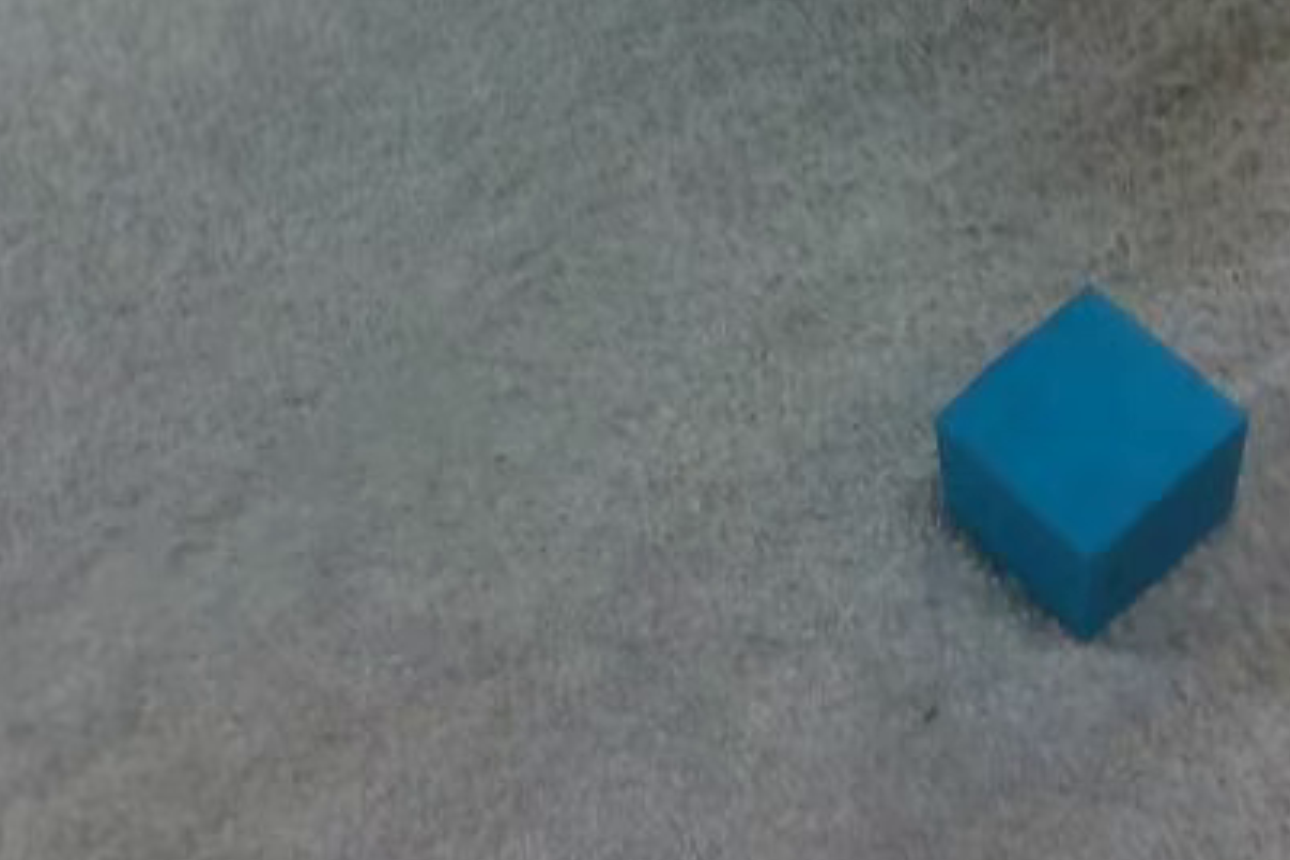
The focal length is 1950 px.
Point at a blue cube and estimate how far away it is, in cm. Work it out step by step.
Location: (1089, 450)
Endpoints: (990, 557), (1183, 364)
Span in pixels = sqrt((1183 - 990)^2 + (557 - 364)^2) = 273 px
True span ≈ 4.6 cm
Depth = focal length * true span / span in pixels = 1950 * 4.6 / 273 = 32.9 cm
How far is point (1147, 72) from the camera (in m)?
0.369
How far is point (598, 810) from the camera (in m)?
0.315
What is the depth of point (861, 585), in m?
0.327
